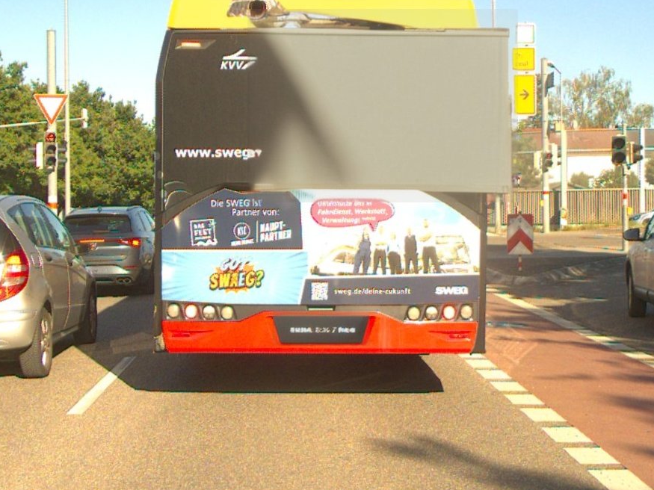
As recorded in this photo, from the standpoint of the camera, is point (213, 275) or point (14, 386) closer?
point (213, 275)

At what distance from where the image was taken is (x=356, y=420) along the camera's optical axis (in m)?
8.58

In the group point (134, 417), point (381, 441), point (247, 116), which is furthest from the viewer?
point (247, 116)

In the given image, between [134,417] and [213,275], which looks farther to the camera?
[213,275]

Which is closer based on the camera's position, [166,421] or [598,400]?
[166,421]

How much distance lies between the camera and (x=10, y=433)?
819cm

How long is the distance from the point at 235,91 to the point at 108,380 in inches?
114

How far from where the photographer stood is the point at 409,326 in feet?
30.0

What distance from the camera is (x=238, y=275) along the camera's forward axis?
9.01 m

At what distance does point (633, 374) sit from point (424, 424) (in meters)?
3.29

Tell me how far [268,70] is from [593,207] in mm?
58400

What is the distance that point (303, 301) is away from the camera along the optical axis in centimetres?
906

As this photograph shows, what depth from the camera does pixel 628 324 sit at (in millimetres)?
15353

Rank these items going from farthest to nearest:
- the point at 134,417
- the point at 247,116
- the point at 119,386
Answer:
1. the point at 119,386
2. the point at 247,116
3. the point at 134,417

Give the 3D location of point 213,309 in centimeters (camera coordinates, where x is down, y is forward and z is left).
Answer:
(46, 903, 85)

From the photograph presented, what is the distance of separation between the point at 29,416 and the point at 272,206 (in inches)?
90.0

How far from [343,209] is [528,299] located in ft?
35.2

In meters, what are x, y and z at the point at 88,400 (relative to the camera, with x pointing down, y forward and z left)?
(1.14, 9.37, 1.84)

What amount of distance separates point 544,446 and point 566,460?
1.50 feet

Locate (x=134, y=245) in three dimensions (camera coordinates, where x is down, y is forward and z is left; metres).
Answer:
(0.00, 19.62, 3.12)

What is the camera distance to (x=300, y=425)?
839cm

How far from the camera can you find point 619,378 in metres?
10.7

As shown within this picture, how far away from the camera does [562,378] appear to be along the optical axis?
10.7 m
